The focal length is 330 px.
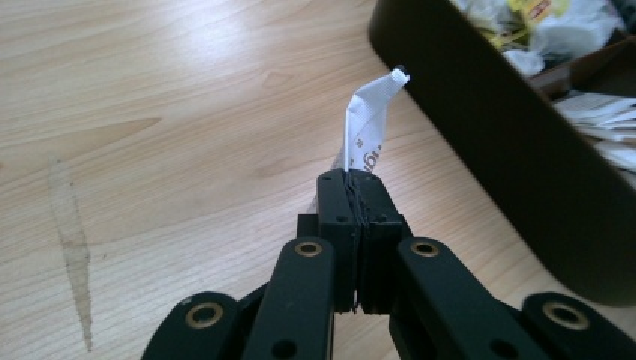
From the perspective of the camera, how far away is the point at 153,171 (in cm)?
16.4

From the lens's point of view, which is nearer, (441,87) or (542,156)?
(542,156)

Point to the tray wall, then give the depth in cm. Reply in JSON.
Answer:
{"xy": [480, 128], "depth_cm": 18.1}

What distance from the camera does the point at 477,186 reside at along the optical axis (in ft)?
0.641

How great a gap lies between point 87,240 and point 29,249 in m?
0.022

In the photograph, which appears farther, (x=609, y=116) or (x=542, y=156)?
(x=609, y=116)

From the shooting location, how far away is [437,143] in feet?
0.674

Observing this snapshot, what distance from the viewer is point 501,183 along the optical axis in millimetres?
182

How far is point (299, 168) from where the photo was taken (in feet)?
0.588

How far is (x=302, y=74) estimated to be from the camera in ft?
0.695

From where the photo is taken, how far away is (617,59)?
0.705 feet

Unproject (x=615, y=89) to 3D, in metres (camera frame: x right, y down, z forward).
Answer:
(0.201, -0.062, 0.219)

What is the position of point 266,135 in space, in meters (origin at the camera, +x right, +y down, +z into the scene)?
(-0.029, -0.025, 0.185)

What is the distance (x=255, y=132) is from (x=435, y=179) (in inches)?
4.27

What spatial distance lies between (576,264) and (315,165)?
14.1 centimetres

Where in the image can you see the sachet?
(368, 116)

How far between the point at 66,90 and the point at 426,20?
0.204 metres

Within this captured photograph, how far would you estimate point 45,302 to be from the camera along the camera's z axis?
0.131 meters

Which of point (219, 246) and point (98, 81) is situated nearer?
point (219, 246)
